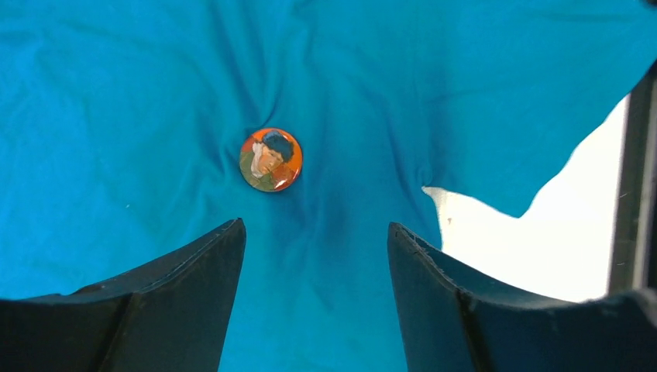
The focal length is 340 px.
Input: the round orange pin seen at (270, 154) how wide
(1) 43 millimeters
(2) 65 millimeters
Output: 1
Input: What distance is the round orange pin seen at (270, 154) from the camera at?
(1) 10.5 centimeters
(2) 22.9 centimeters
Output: 2
